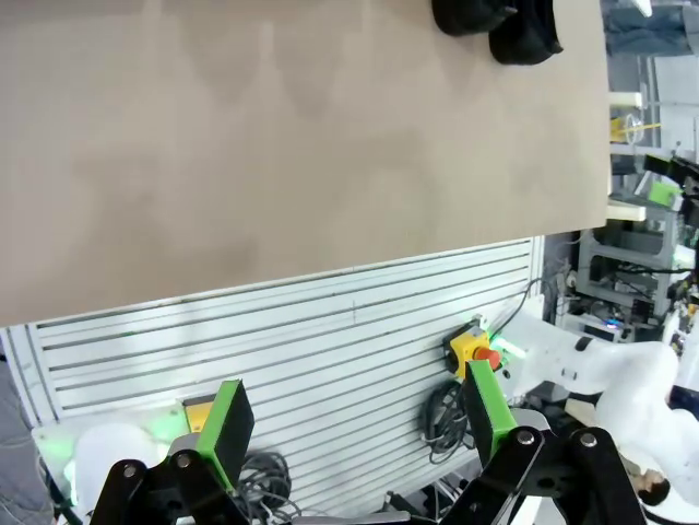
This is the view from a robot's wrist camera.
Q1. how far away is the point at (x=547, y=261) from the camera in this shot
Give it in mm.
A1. 2231mm or so.

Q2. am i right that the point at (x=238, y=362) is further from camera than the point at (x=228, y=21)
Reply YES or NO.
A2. YES

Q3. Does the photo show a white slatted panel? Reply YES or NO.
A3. YES

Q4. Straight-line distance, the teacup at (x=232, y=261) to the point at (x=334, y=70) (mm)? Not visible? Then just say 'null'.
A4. null

